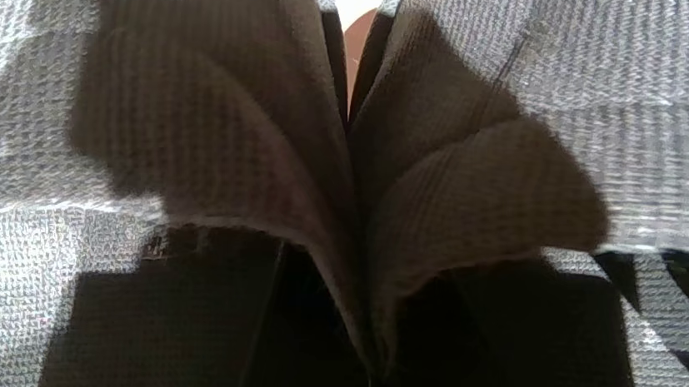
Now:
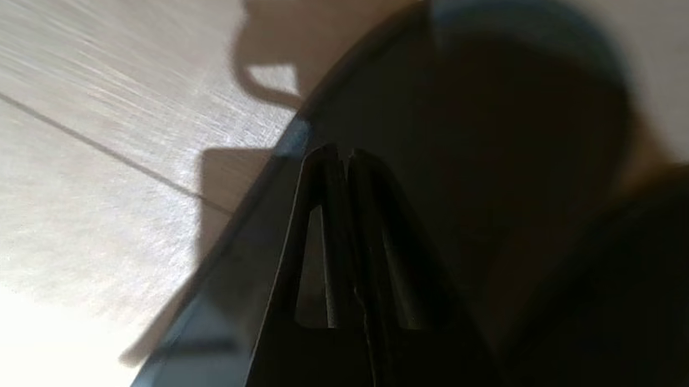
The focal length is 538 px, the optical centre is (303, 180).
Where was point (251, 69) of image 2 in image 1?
out of view
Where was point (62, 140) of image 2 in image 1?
out of view
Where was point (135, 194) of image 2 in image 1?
out of view
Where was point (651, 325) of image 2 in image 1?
out of view
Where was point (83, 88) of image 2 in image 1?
out of view
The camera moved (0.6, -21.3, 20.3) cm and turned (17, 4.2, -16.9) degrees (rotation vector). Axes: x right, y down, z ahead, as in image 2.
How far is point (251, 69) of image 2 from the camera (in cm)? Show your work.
Match in image 1: out of view, so can't triangulate
Depth by eye ≈ 19.1 cm
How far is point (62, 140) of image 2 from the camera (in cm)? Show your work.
Match in image 1: out of view, so can't triangulate
Depth by eye ≈ 19.3 cm
